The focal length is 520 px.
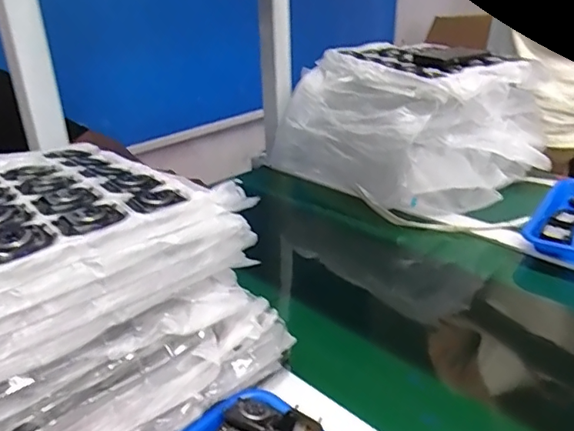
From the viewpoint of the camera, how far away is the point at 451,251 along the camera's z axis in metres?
0.90

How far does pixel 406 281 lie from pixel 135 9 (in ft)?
2.27

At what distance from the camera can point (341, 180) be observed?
85.0cm

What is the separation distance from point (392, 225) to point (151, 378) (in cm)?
51.4

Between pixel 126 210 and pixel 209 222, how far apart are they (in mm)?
64

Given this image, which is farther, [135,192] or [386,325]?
[386,325]

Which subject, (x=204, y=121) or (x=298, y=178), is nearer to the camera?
(x=298, y=178)

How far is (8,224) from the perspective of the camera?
14.98 inches

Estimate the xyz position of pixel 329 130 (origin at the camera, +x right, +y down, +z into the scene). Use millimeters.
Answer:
(67, -134, 817)

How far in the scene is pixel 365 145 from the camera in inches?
31.02

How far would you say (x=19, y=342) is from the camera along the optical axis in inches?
13.23

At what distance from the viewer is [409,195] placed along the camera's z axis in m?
0.77

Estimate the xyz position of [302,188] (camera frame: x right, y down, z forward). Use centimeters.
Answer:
(3.1, -5.1, 100.5)

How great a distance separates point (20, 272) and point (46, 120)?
41.0cm

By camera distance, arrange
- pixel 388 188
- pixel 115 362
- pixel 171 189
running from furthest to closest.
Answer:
1. pixel 388 188
2. pixel 171 189
3. pixel 115 362

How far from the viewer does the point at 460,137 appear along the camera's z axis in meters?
0.81

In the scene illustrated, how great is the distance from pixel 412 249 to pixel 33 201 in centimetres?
60.9

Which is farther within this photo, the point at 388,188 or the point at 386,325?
the point at 386,325

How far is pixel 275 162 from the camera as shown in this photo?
0.98 metres

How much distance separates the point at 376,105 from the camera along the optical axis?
32.92 inches

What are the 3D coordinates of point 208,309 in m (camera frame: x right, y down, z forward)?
(-0.064, 0.076, 0.425)

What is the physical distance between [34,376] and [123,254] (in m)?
0.10

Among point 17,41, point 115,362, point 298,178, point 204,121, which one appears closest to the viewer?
point 115,362
